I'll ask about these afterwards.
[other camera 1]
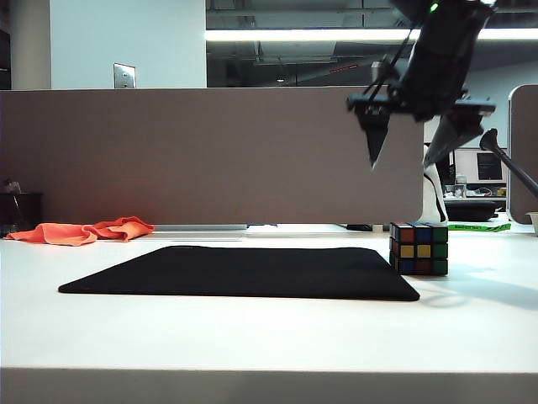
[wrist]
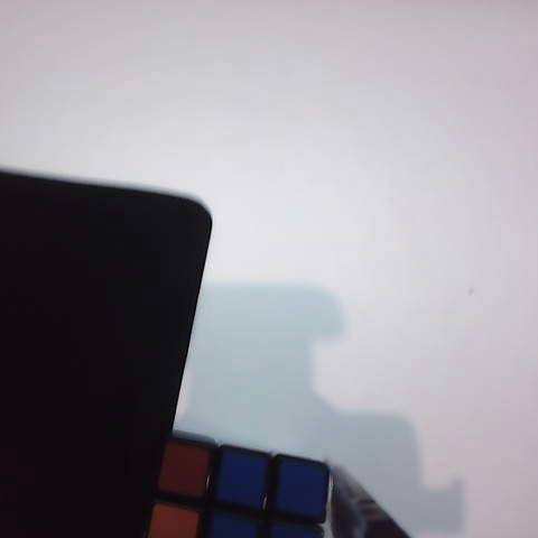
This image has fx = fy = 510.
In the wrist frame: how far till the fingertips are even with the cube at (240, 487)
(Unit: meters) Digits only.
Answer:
0.047
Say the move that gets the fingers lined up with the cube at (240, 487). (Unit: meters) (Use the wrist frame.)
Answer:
right: 0.021, down: 0.072
